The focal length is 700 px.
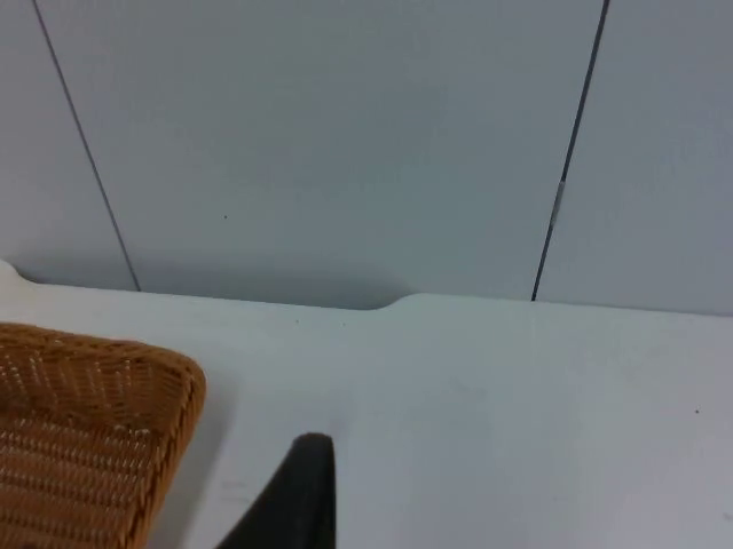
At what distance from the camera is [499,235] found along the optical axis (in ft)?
2.05

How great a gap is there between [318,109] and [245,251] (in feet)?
0.61

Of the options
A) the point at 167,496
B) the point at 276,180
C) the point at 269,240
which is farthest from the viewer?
the point at 269,240

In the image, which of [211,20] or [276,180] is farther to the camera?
[276,180]

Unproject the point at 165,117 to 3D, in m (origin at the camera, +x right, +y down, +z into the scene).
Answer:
(-0.161, -0.144, 0.568)

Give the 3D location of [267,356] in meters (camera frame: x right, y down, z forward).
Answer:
(-0.090, 0.057, 0.641)

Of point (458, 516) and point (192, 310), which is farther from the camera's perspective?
point (192, 310)

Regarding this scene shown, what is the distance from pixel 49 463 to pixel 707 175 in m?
0.56

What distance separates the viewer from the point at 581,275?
2.135 feet

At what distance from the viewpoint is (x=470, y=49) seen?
493 millimetres

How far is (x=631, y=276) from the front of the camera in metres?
0.64

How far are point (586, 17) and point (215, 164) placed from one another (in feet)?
1.03

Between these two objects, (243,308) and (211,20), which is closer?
(211,20)

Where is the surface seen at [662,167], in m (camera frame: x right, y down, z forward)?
(0.231, -0.099, 0.548)

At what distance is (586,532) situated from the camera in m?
0.52

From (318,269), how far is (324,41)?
0.24 m

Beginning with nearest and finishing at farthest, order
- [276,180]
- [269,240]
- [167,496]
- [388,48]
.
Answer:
[388,48] < [167,496] < [276,180] < [269,240]

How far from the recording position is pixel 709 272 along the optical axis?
62.9cm

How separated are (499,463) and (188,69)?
391 mm

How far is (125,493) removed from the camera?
0.53 m

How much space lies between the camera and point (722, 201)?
1.862 feet

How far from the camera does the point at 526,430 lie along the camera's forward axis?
0.58 m

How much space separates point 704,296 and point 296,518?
65.3 centimetres
